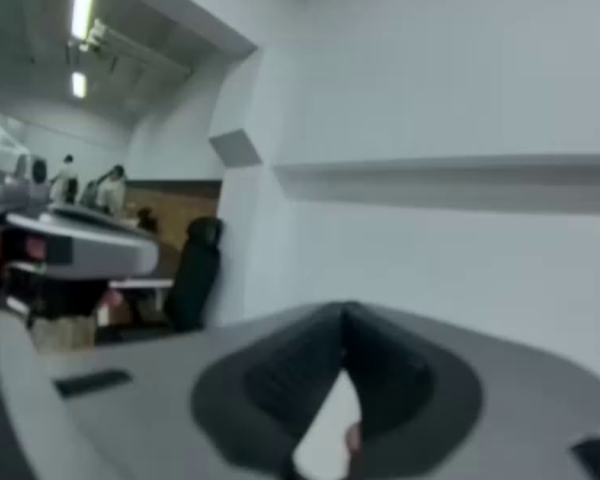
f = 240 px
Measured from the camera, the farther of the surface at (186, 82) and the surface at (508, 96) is the surface at (186, 82).
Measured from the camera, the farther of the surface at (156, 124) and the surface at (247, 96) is the surface at (156, 124).
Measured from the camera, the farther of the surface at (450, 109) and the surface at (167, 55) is the surface at (167, 55).
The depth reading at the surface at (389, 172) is 858 mm.
